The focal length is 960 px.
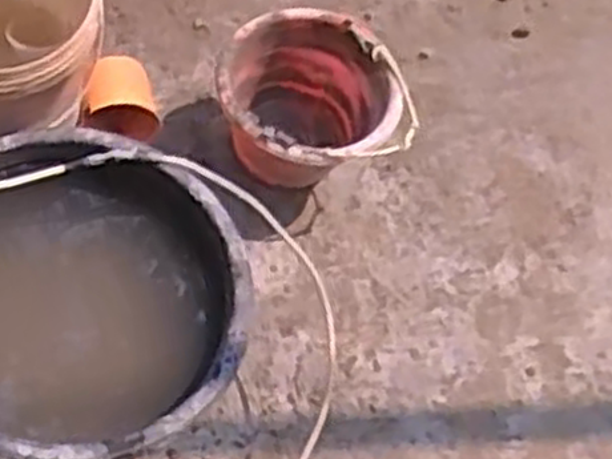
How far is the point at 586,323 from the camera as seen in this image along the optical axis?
1.69 metres

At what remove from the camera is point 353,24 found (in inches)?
63.81

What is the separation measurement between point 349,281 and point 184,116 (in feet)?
1.35

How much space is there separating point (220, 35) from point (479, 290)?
64.0 cm

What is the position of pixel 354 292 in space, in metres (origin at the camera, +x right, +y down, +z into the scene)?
(0.070, 0.104, 1.629)

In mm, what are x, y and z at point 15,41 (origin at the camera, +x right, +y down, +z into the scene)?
(-466, -305, 1517)

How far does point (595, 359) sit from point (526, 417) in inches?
6.25

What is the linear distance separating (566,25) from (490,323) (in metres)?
0.64

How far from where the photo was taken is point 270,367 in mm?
1523

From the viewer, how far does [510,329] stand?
1664 millimetres

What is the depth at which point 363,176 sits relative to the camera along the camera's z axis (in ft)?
5.70

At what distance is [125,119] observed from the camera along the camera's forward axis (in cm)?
158.1

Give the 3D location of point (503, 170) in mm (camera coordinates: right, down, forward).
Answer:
(321, -96, 1809)

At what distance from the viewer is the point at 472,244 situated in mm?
1720

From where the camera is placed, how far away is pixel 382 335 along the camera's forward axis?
5.258ft

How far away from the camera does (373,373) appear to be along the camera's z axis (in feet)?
5.15

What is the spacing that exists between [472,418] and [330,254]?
1.100 ft

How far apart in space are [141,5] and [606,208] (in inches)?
34.55
